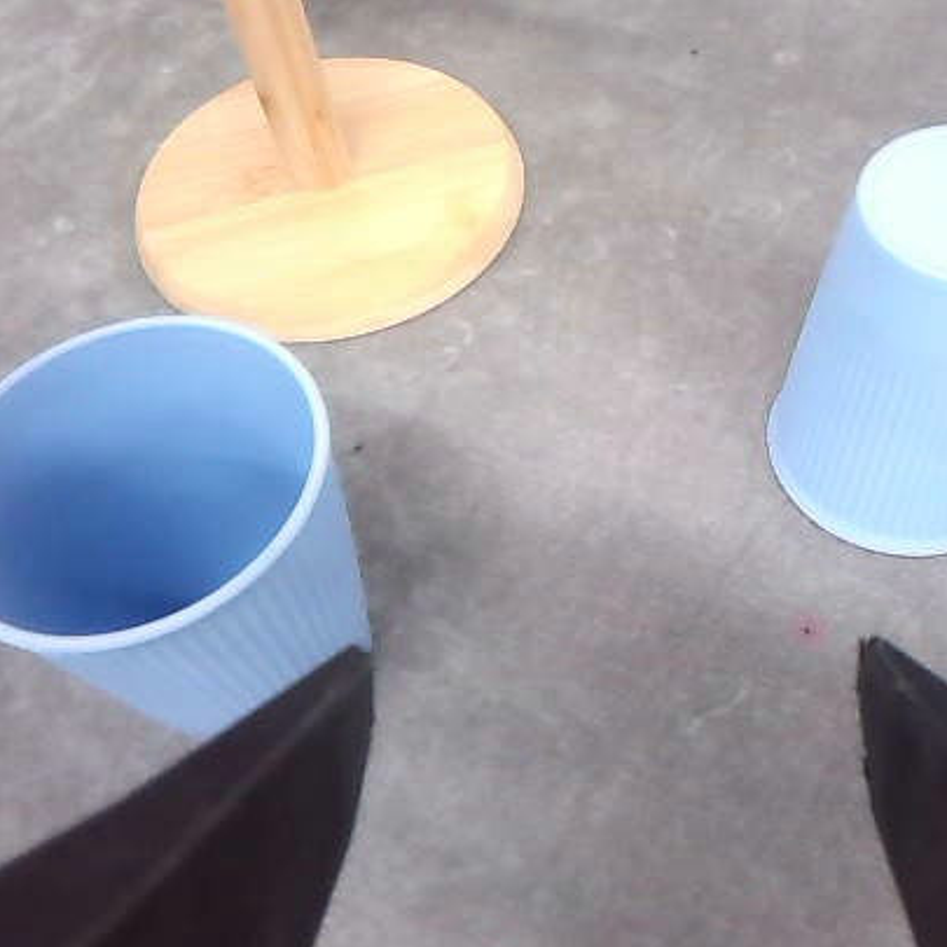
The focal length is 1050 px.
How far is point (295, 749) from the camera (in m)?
0.10
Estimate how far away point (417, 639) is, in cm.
31.4
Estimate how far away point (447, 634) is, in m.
0.32
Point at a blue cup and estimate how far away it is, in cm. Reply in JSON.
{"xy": [139, 522], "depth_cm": 28.1}
